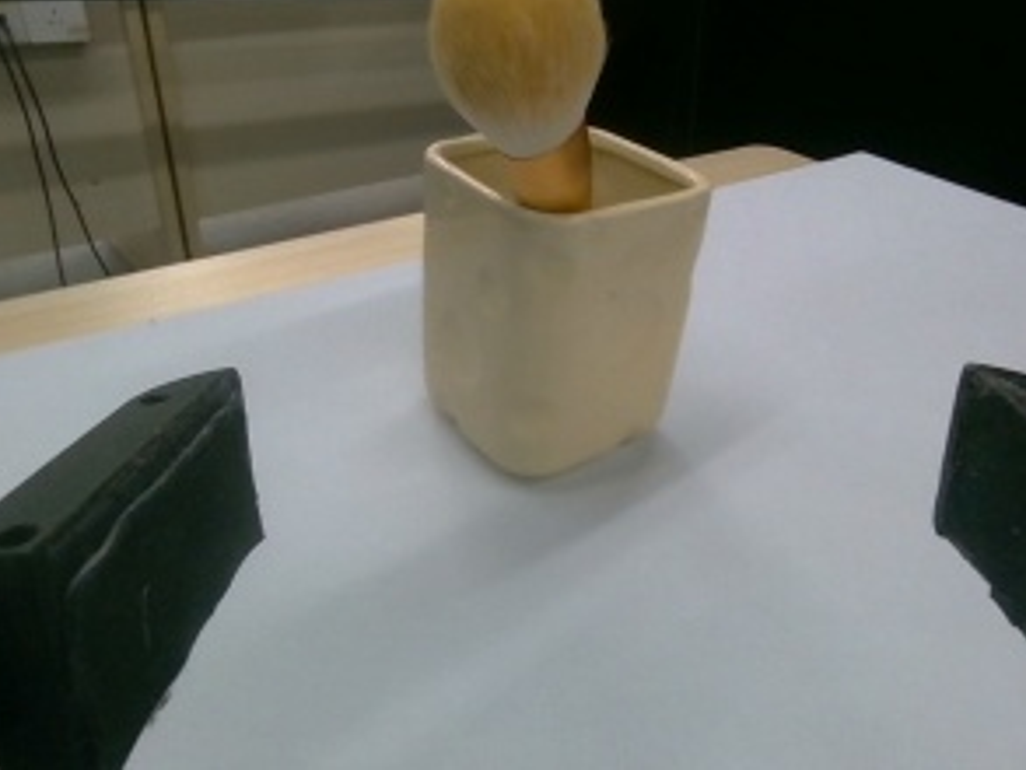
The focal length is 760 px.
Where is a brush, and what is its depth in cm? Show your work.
Pixel: (516, 8)
Edges: (435, 73), (597, 73)
Size in pixels = 597 - 435 = 162 px
True size ≈ 4.1 cm
Distance from the camera = focal length · true size / size in pixels = 760 · 4.1 / 162 = 19.2 cm
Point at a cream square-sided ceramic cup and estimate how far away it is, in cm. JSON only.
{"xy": [558, 288], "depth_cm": 23.5}
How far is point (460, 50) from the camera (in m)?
0.181
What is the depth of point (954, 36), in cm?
100.4
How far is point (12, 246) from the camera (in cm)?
123.6
